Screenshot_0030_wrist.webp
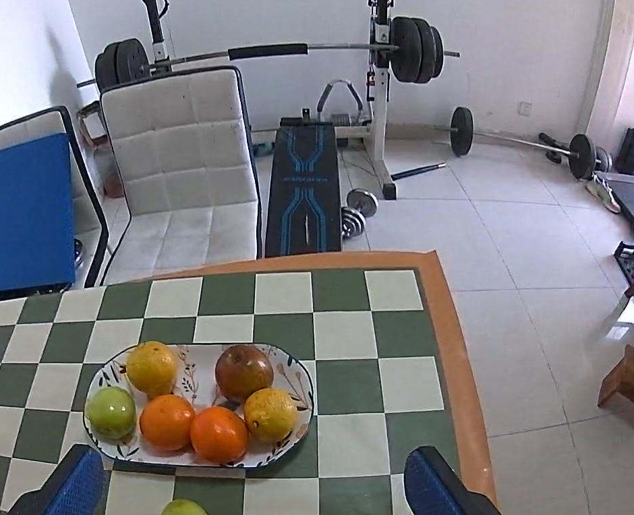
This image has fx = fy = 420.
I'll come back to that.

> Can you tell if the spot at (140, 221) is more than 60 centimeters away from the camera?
yes
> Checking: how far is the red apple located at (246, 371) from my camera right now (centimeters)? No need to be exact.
Maybe 43 centimeters.
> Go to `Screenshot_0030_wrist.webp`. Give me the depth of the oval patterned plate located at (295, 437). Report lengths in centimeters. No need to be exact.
About 41 centimeters.
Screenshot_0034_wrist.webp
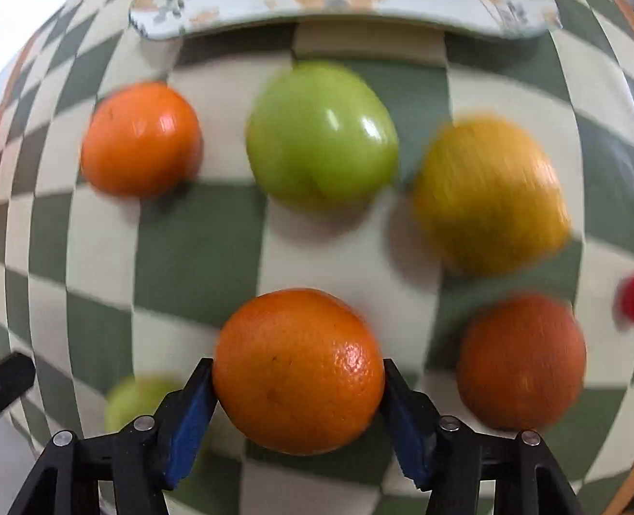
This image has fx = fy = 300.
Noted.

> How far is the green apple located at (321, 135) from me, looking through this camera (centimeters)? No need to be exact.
The camera is 9 centimeters from the green apple located at (321, 135).
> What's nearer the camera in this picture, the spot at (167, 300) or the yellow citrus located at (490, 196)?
The closer one is the yellow citrus located at (490, 196).
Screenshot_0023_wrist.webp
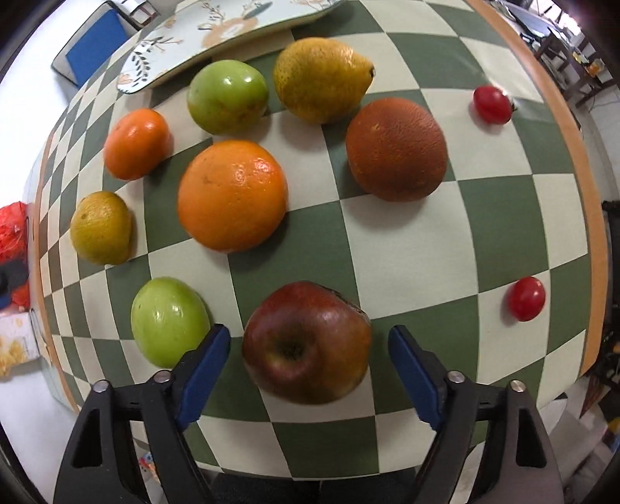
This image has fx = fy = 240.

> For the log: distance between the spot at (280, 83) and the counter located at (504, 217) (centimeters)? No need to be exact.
~14 centimeters
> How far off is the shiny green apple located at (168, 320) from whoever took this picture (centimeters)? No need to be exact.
About 10 centimeters from the camera.
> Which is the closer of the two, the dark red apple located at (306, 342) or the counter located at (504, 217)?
The dark red apple.
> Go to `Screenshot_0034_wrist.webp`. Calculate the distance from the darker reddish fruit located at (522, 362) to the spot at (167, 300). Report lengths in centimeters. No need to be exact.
17 centimeters
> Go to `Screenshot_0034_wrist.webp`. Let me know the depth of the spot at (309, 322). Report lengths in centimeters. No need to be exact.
Around 9 centimeters.
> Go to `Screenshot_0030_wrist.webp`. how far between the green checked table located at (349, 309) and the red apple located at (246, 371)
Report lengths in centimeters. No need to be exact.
It comes to 19 centimeters.
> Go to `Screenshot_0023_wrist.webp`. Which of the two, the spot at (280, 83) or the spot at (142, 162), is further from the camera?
The spot at (142, 162) is the farther one.
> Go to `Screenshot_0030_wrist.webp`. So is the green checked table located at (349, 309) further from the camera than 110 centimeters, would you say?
no
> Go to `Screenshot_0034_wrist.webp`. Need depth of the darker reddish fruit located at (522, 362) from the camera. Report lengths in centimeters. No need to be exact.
It's roughly 7 centimeters from the lens.
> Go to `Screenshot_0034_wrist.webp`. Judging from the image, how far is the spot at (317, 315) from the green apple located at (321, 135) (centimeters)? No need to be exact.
Somewhere around 6 centimeters.
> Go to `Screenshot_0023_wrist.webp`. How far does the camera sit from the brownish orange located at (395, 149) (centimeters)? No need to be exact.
I'd estimate 8 centimeters.
